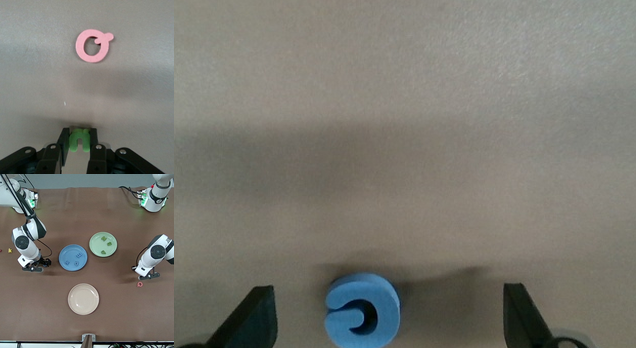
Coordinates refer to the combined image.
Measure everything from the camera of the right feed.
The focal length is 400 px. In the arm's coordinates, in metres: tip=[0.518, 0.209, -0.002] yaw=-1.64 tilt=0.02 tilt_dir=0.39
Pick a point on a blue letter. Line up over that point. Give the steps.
Blue letter: at (363, 312)
Where the gripper would land: (389, 292)
Error right in the picture ≈ -0.011 m
Error up in the picture ≈ -0.009 m
Picture right, in the arm's axes = (cos(yaw), sin(yaw)) = (cos(-1.64), sin(-1.64)) = (-0.069, -0.998)
Picture up, in the arm's axes = (-sin(yaw), cos(yaw)) = (0.998, -0.069)
Move = error right × picture right + error up × picture up = -0.011 × (-0.069, -0.998) + (-0.009) × (0.998, -0.069) = (-0.008, 0.012) m
Target = tip + move = (0.518, 0.209) + (-0.008, 0.012) = (0.510, 0.221) m
Distance to move = √((-0.008)² + 0.012²) = 0.014 m
Lined up before the move (within 0.02 m)? 0.014 < 0.02, so yes
